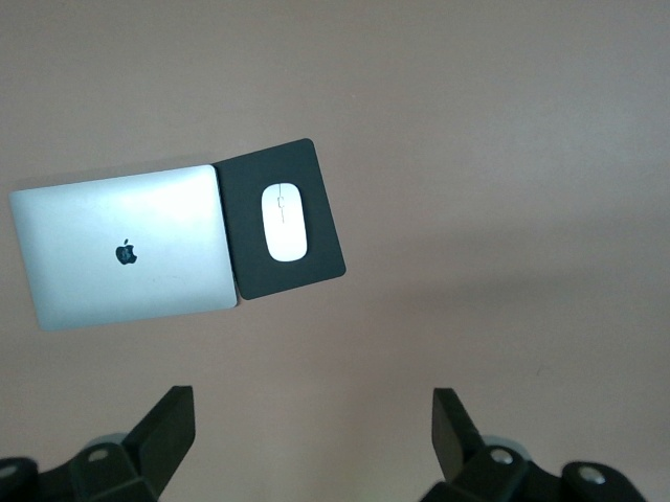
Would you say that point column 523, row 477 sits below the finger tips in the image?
Yes.
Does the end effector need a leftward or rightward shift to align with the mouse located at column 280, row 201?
Left.
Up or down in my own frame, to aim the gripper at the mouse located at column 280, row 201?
Up.
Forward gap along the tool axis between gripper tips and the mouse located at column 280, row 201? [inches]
16.8 inches.
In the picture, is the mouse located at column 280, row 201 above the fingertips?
Yes.
